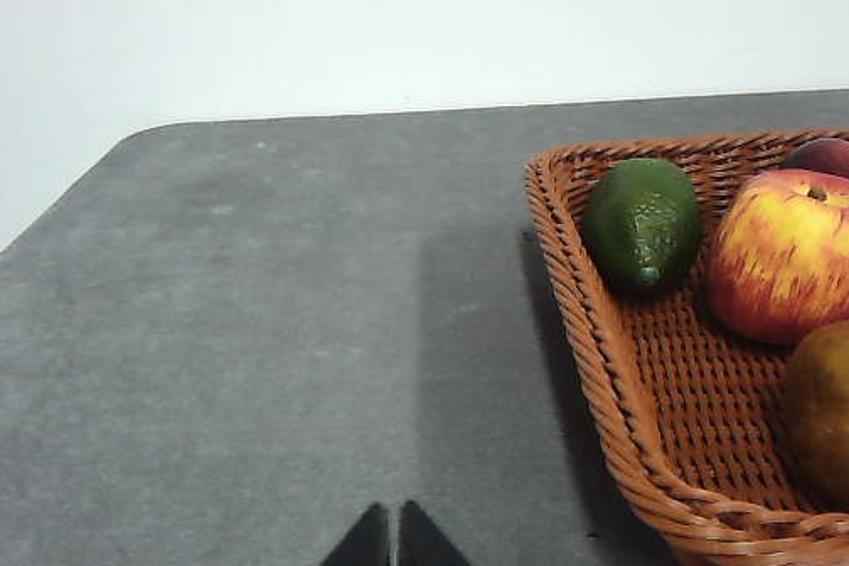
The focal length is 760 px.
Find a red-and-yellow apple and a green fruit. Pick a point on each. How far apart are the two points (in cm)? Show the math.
Red-and-yellow apple: pixel (804, 243), depth ≈ 30.0 cm
Green fruit: pixel (642, 221), depth ≈ 35.5 cm
Offset in the image plane ≈ 4.8 cm
Depth offset = 35.5 − 30.0 = 5.5 cm
Straight-line distance = √(offset in the image plane² + depth offset²) = √(4.8² + 5.5²) = 7.3 cm
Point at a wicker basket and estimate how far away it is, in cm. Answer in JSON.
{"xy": [683, 395], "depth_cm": 31.7}
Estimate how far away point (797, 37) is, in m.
0.659
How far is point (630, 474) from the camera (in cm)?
20.9
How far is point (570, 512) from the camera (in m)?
0.279
